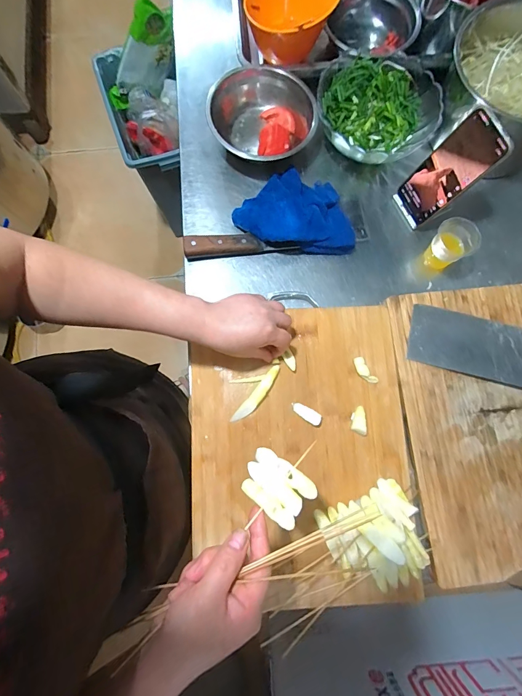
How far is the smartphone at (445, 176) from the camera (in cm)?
50.0
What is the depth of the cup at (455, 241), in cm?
52.2
